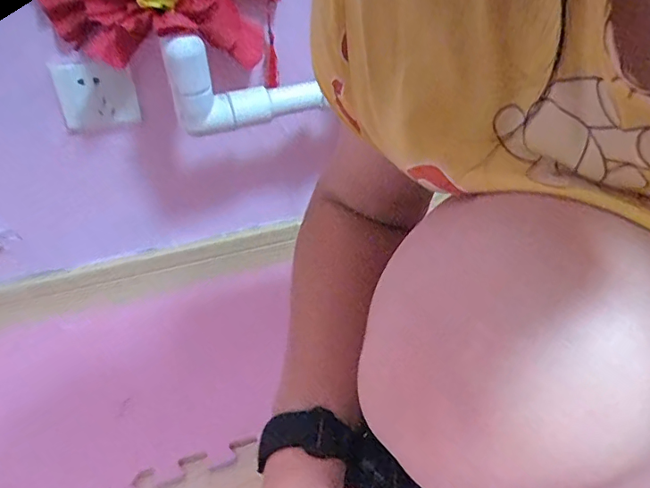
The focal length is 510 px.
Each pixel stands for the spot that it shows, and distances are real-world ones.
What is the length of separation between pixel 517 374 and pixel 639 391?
4.1 centimetres

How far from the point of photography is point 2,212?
2.092 ft

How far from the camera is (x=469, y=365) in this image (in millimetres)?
175

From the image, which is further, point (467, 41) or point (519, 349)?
point (467, 41)

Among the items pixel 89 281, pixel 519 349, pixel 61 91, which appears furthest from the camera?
pixel 89 281

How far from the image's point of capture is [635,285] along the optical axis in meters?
0.18

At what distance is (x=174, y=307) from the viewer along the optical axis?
748 millimetres

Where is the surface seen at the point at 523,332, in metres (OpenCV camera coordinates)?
(0.066, 0.030, 0.169)

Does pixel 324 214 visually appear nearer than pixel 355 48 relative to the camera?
No

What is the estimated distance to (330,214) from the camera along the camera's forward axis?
1.257 feet

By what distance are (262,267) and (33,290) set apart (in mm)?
325

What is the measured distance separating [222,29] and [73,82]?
163 millimetres

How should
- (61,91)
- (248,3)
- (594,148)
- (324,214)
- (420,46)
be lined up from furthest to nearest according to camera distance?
(248,3), (61,91), (324,214), (420,46), (594,148)

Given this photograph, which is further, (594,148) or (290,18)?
(290,18)

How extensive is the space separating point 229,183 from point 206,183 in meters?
0.04

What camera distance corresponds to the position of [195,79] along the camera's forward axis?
19.24 inches

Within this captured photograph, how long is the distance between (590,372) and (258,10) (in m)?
0.52

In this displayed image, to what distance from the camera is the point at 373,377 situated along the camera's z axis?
0.23 metres

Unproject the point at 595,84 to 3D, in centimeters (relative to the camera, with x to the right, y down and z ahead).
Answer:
(10.3, -6.1, 19.5)

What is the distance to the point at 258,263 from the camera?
2.607 feet

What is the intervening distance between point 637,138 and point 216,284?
66.1 centimetres

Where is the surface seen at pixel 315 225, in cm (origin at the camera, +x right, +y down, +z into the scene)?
(-0.7, -1.4, 38.8)

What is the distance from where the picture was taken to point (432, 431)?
0.621 ft
